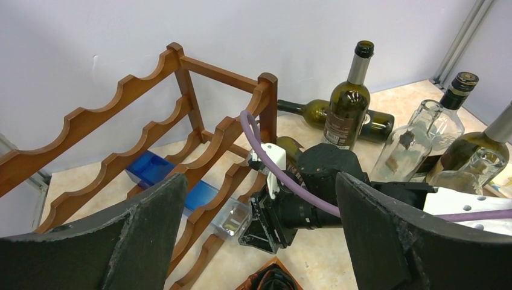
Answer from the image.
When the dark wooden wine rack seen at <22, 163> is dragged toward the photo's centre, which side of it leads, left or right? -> Right
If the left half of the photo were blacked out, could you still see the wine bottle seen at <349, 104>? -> Yes
